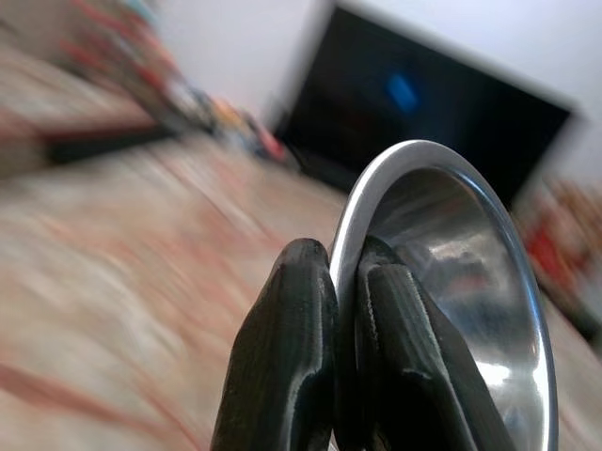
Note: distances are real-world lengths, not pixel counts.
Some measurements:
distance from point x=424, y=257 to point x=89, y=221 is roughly 38.9 centimetres
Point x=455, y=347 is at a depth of 6.1 centimetres.
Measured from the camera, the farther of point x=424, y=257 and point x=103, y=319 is point x=103, y=319.
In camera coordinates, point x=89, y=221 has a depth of 42.1 centimetres.
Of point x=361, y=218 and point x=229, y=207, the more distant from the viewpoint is point x=229, y=207.
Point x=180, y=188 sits 60.7 centimetres from the camera.
